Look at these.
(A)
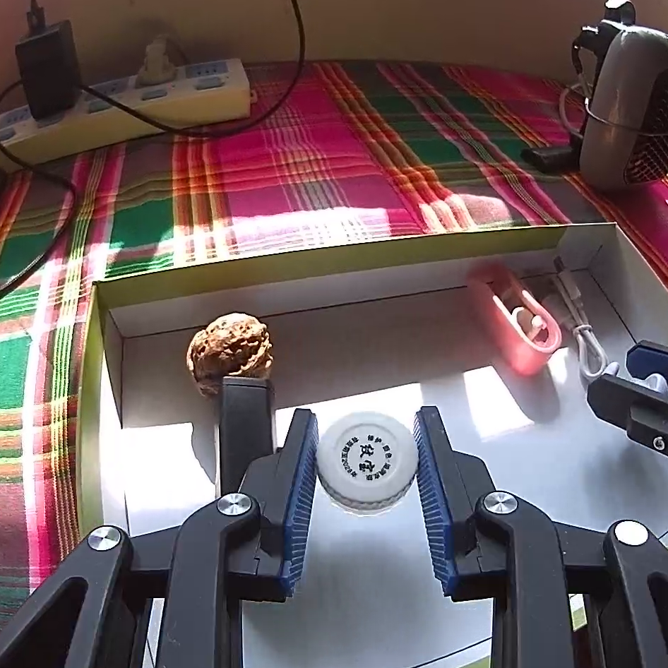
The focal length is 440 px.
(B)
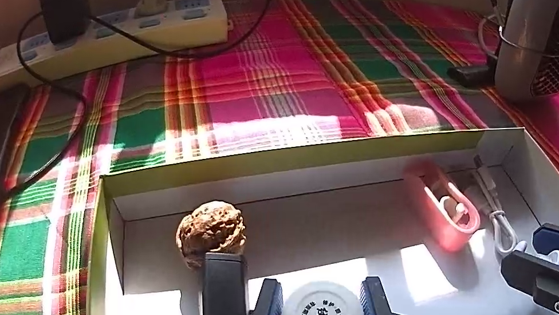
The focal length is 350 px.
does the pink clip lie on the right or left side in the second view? right
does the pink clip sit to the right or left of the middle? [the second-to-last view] right
